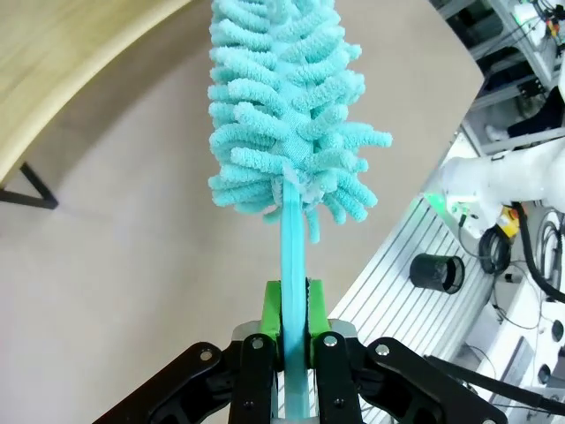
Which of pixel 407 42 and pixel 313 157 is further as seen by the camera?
pixel 407 42

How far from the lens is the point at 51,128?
316mm

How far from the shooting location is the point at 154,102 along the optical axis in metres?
0.37

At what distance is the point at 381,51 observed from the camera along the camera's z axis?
1.717 feet

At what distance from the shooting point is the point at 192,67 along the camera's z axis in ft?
1.28

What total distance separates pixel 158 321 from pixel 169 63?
1.128 ft

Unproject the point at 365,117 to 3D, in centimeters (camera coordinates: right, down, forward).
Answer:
(12.9, -18.1, 50.0)

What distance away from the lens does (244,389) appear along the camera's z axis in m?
0.08

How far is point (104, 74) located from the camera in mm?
343

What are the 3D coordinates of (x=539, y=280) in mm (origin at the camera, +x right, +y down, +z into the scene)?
(472, 101, 462)

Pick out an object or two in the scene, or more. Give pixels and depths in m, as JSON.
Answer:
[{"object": "duster", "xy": [287, 116], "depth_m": 0.130}]

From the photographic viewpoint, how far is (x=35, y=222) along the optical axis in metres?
0.31

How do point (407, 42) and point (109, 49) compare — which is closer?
point (109, 49)

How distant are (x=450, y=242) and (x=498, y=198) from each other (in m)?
0.17

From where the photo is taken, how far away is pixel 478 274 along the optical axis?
778mm

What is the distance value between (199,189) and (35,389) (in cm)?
36.7

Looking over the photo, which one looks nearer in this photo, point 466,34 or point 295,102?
point 295,102

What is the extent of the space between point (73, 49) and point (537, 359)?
131.1 centimetres
